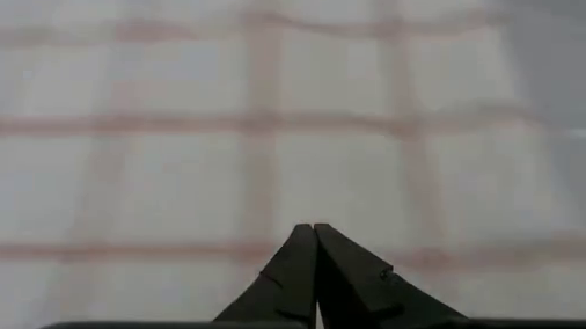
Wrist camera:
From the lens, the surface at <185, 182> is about 6.1 in away.
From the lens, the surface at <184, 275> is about 5.5 in away.
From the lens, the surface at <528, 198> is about 6.3 in away.
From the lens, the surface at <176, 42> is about 7.4 in away.
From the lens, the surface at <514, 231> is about 6.0 in away.
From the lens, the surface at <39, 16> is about 7.5 in away.
